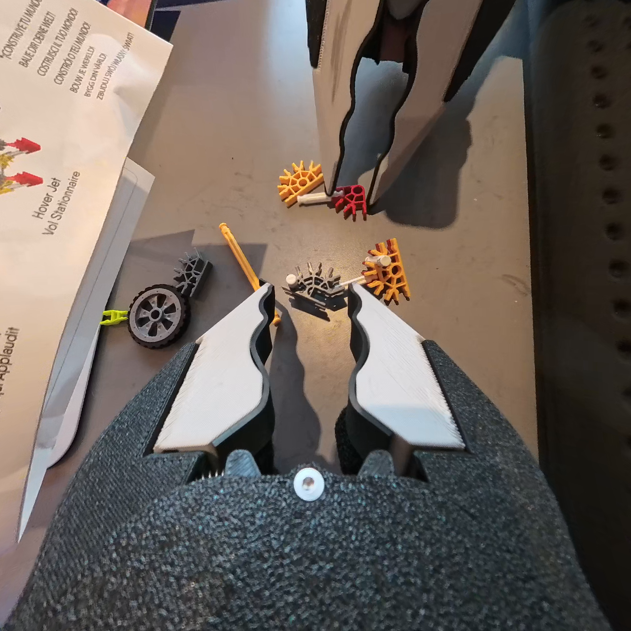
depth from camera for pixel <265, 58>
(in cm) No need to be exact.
about 23cm
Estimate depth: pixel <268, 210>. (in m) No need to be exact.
about 0.20m
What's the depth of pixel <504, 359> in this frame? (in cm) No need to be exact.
about 16cm
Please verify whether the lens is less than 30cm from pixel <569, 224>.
yes
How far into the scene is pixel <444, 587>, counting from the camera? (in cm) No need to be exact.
about 4cm
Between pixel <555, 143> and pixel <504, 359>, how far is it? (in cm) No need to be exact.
about 14cm
